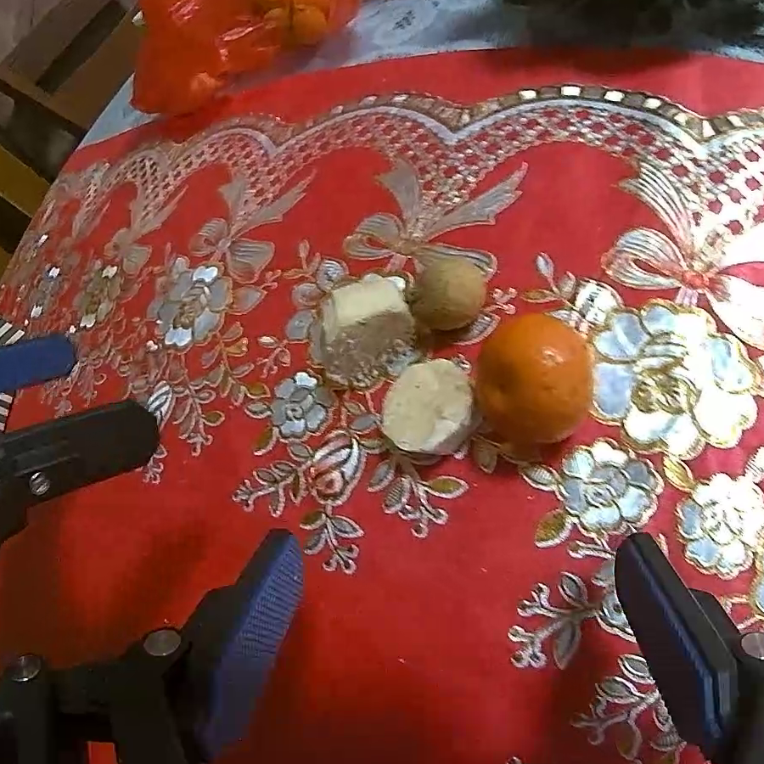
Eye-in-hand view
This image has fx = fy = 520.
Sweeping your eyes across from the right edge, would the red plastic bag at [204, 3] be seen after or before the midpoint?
After.
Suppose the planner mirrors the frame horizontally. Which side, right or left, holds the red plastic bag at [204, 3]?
Right.
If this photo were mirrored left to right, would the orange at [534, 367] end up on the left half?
Yes.
